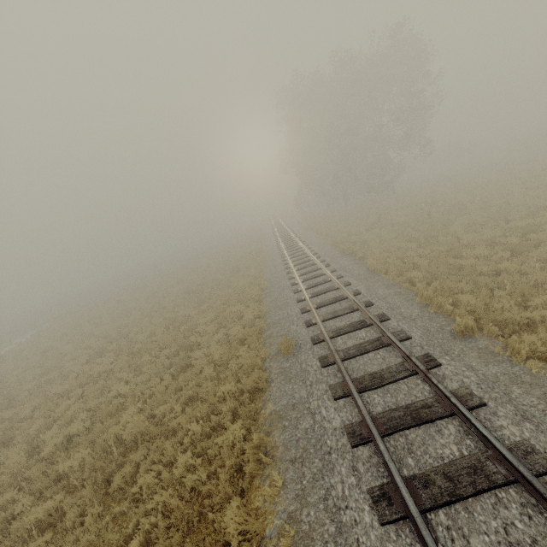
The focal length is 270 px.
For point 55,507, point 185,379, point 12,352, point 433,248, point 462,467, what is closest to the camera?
point 462,467

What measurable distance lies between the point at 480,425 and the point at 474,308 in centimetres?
471

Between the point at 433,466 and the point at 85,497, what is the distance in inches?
287

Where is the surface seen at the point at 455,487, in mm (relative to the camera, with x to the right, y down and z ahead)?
(2553, 2995, 3826)

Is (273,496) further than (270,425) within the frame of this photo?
No

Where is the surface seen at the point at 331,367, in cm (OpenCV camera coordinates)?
(152, 247, 723)

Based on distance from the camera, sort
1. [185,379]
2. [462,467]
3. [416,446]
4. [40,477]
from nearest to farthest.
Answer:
[462,467], [416,446], [40,477], [185,379]

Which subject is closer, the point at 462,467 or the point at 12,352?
the point at 462,467

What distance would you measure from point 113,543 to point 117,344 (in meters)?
12.3

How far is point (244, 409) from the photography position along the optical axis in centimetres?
713

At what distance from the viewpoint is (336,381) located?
6656 mm

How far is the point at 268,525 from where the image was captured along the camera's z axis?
4586 millimetres

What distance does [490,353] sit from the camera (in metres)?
6.09

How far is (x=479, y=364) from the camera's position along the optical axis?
591 centimetres

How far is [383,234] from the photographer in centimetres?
1905

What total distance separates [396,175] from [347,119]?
11644mm

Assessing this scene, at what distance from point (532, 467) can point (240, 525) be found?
4584mm

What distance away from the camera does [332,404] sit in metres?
6.03

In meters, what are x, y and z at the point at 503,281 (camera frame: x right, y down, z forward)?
(7.55, 0.27, 8.97)

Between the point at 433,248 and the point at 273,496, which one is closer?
the point at 273,496

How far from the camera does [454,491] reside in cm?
379
